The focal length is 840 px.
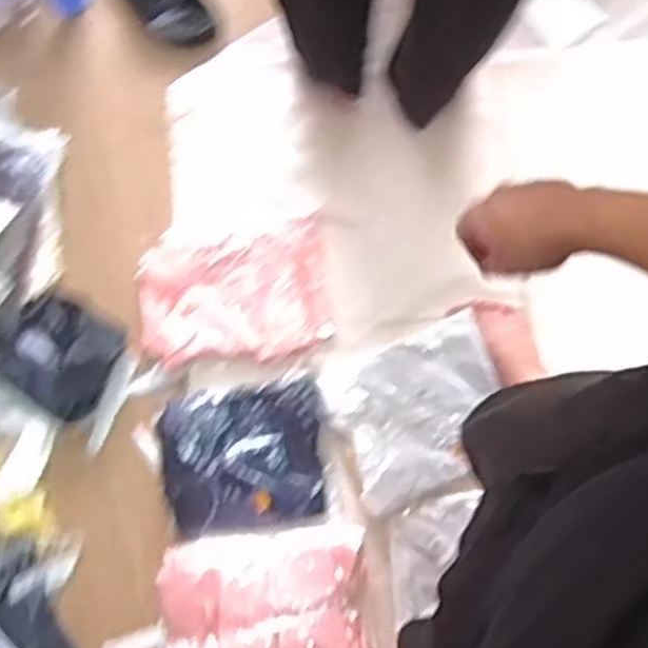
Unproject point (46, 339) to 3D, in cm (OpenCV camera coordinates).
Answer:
(-42.4, 2.2, 132.9)

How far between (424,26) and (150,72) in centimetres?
52.5

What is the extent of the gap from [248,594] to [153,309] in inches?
17.65

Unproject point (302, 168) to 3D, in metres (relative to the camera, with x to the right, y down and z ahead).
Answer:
(-0.033, -0.246, 1.321)

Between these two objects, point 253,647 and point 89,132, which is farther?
point 89,132

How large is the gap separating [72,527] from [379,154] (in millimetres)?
734

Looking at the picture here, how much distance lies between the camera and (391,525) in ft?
4.237

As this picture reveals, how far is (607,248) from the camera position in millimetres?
498

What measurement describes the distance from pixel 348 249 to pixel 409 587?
20.31 inches

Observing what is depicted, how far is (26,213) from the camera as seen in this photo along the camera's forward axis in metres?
1.330

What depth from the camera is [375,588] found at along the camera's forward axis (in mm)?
1261

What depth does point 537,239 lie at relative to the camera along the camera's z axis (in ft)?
1.805

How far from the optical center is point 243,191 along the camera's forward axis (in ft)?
4.440

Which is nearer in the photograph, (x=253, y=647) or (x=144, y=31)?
(x=253, y=647)

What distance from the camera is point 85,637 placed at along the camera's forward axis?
1.275m

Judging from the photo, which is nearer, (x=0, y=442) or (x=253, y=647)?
(x=253, y=647)

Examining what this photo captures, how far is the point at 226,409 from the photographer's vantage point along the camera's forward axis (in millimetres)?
1287

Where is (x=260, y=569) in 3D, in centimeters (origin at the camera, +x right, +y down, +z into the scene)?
(-8.5, 33.4, 119.5)

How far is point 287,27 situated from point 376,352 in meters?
0.552

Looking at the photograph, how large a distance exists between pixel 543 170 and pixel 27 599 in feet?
3.418

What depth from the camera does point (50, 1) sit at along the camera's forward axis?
1.391m
